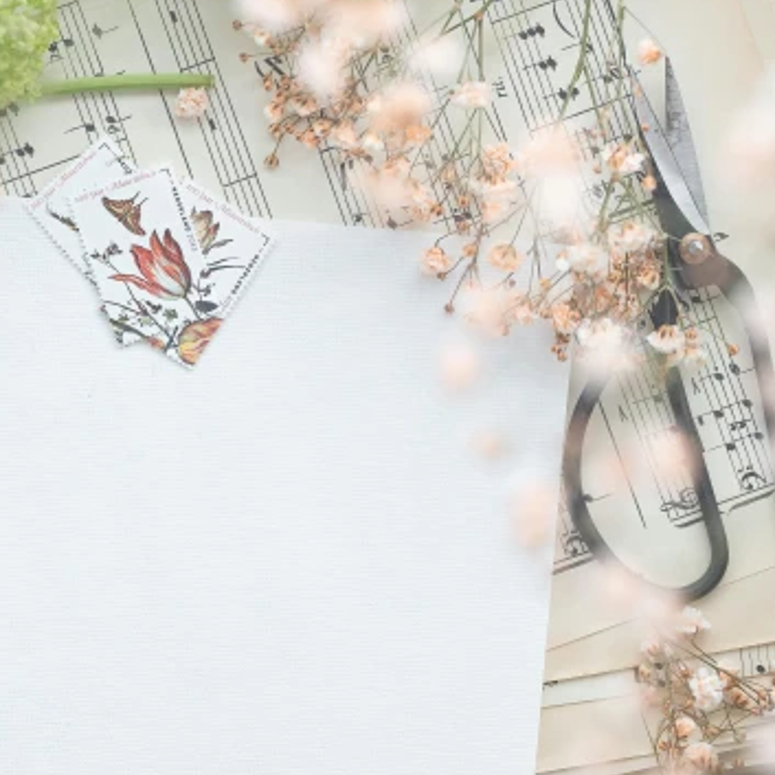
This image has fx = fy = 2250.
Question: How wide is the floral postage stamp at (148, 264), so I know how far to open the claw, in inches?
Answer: 0.9

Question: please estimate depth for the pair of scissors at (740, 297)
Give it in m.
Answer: 0.460

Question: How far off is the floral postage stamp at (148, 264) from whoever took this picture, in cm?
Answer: 46.0

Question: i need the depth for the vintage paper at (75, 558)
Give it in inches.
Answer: 18.1

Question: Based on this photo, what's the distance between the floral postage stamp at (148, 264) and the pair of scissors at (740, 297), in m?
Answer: 0.121

